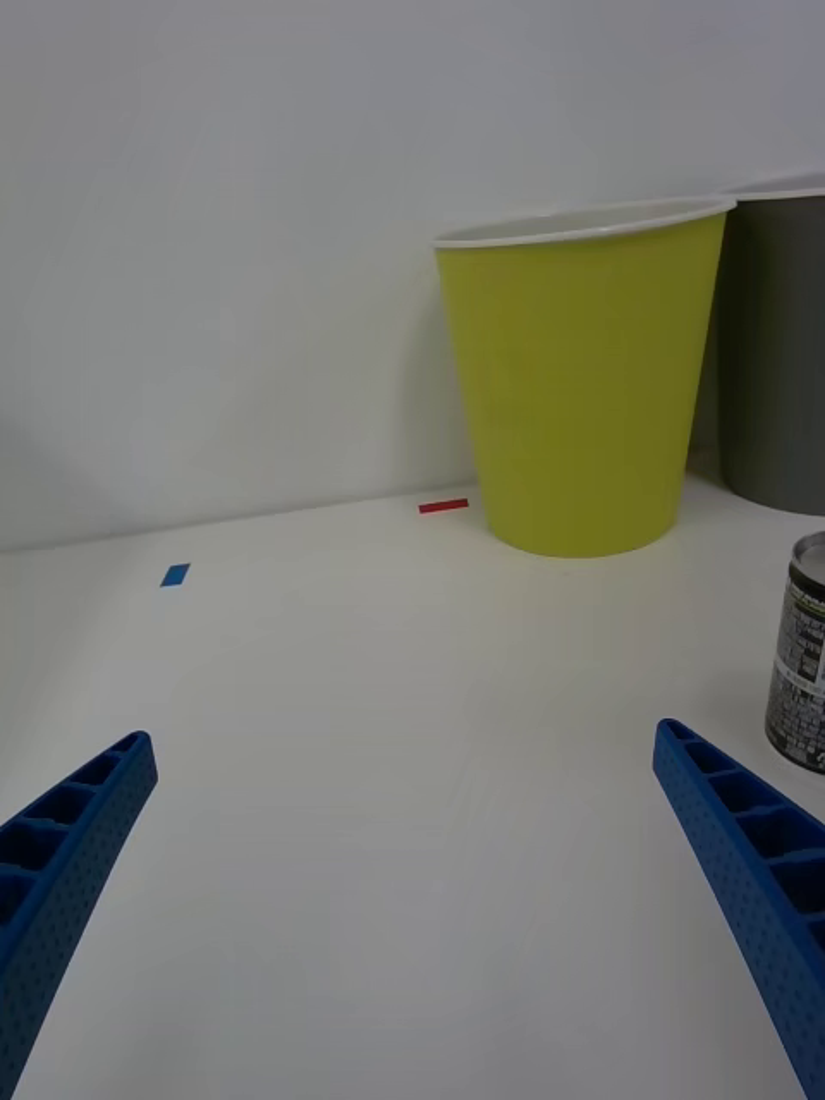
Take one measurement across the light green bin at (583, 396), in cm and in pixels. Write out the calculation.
Actual size ≈ 28.2 cm
Edge pixels: (583, 209), (619, 551)
Apparent size = √((619 - 583)² + (551 - 209)²) = 344 px
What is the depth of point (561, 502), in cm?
49.3
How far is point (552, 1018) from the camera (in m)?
0.229
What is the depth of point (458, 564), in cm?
53.2
